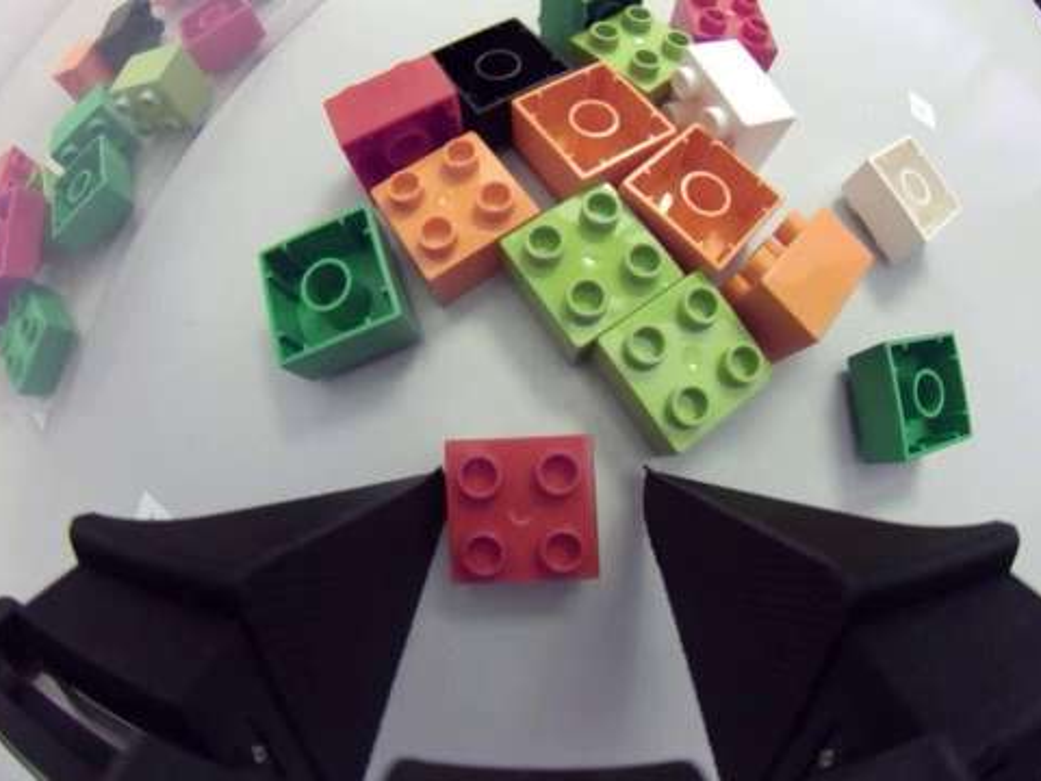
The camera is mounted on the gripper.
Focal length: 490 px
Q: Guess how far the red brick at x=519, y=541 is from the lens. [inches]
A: The red brick at x=519, y=541 has a depth from the camera of 3.8 inches.
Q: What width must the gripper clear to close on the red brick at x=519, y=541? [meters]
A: The real width of the red brick at x=519, y=541 is roughly 0.031 meters.
